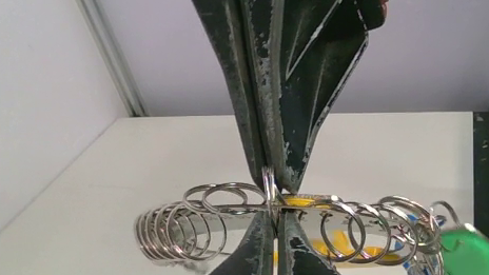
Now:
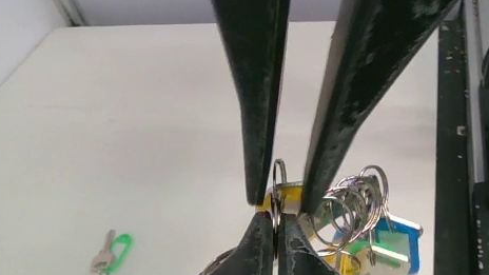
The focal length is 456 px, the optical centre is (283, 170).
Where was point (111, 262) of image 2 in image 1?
out of view
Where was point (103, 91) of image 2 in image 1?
[156, 172]
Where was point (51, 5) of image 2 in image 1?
[116, 97]
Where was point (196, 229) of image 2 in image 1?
out of view
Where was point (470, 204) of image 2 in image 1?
out of view
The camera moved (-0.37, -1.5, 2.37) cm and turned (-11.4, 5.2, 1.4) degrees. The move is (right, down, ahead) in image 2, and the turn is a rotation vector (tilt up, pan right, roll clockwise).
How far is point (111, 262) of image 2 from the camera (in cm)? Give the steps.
In image 1: out of view, so can't triangulate
Depth ≈ 48.7 cm
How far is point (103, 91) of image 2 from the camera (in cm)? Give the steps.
In image 1: (156, 172)
Lens distortion: small
Without the rotation = (156, 172) rotated by (11.4, -5.2, -1.4) degrees = (106, 83)
Shift in y = 83 - 91 = -8 px, too small to triangulate
Depth ≈ 70.2 cm
